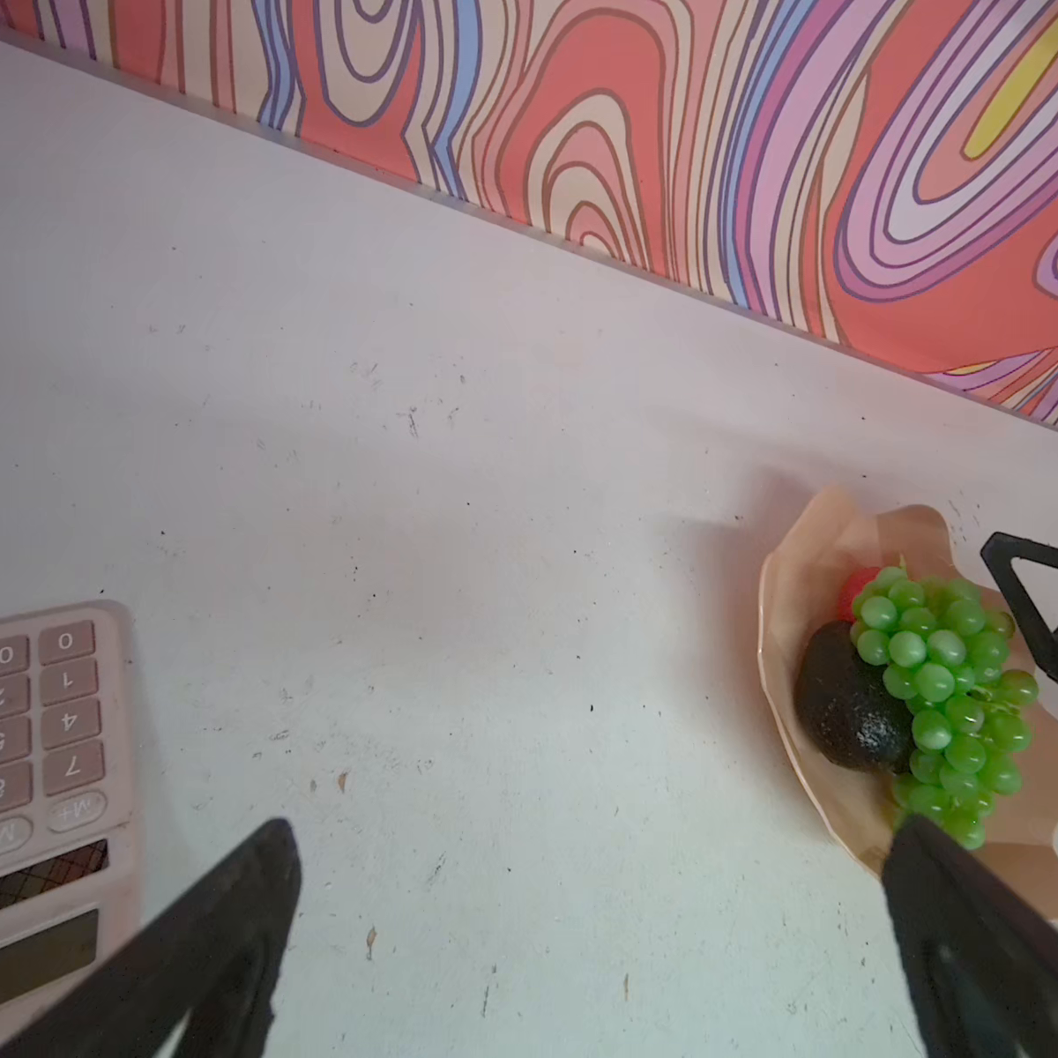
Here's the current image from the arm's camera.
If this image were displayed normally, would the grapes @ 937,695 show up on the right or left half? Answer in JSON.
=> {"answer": "right"}
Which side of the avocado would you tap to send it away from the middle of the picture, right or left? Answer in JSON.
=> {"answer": "left"}
